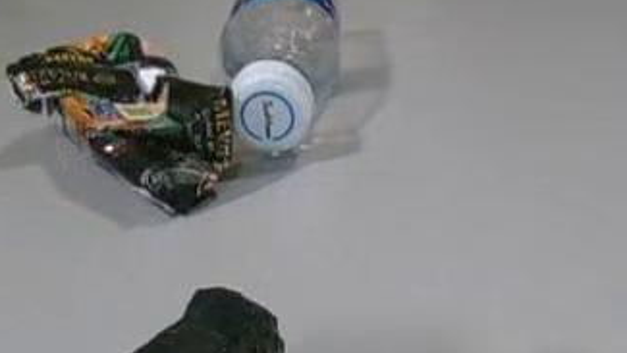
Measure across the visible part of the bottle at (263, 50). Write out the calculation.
Real size: about 4.9 cm
Edge pixels: (220, 50), (338, 50)
Size in pixels = 338 - 220 = 118 px
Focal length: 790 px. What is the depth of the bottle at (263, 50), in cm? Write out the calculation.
Distance = focal length * real size / size in pixels = 790 * 4.9 / 118 = 32.8 cm
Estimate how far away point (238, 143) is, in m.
0.307
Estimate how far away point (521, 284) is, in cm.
22.1
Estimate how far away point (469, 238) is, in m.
0.245
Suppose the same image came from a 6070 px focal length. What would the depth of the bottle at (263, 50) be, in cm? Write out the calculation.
Distance = focal length * real size / size in pixels = 6070 * 4.9 / 118 = 252.1 cm
